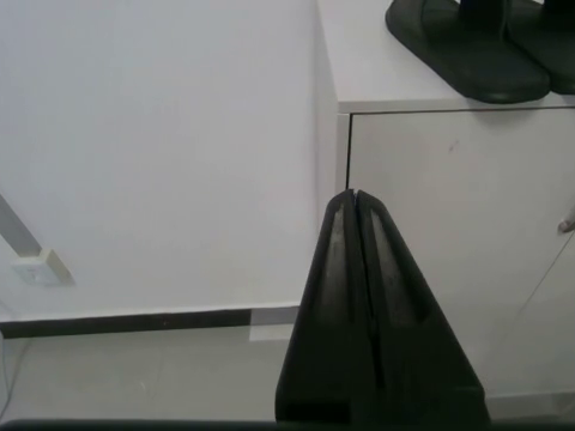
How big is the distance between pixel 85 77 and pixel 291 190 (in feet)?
1.262

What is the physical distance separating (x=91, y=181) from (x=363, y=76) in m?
0.599

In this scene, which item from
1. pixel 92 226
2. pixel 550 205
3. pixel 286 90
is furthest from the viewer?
pixel 92 226

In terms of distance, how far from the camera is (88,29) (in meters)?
0.575

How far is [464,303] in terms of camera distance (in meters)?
0.511

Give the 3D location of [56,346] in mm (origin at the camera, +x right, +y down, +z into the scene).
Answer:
(-604, 345, 1060)

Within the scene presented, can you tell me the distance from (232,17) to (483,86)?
1.329 feet

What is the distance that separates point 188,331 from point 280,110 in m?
0.693

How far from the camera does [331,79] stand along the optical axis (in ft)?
1.098

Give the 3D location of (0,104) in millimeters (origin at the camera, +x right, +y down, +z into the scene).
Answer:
(-450, -174, 649)

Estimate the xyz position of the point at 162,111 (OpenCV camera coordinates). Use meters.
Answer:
(-0.205, -0.170, 0.658)

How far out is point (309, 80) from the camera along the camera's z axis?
0.614 metres

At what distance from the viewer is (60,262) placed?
2.924ft

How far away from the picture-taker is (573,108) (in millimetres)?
311

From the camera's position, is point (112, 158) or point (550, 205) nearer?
point (550, 205)

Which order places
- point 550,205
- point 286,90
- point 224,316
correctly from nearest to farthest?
point 550,205
point 286,90
point 224,316

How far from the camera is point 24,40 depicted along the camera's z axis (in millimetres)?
585

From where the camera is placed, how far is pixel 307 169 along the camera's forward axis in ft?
2.402

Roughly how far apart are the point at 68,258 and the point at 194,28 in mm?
588

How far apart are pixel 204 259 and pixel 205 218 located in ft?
0.413

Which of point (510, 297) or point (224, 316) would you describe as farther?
point (224, 316)

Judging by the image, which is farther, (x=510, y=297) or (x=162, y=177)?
(x=162, y=177)

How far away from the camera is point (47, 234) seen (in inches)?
32.82
